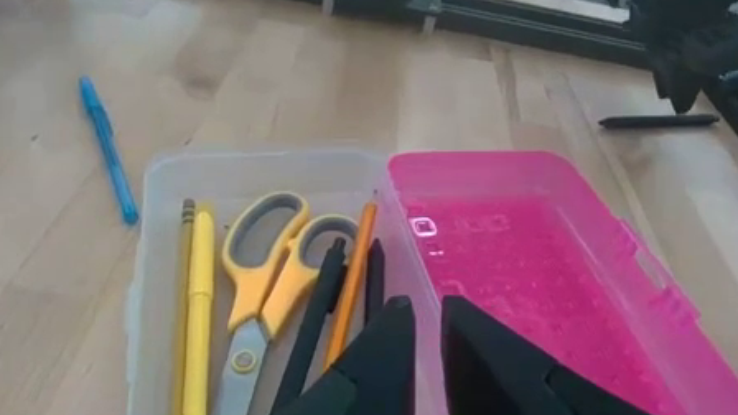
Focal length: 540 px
Q1. From which side should air be blown at the opened pink lid at pixel (x=551, y=284) to move it away from the photo's middle, left or right?
A1. left

Q2. Suppose a bug flipped the camera feed horizontally. Would the yellow pencil at pixel (x=196, y=310) then show up to the left or right of the opened pink lid at pixel (x=551, y=284)?
A2. right

Q3. If the gripper slid straight sideways into the yellow pencil at pixel (x=196, y=310), which side of the yellow pencil at pixel (x=196, y=310), as the camera sees it, would take the hit, right or left?
A3. right

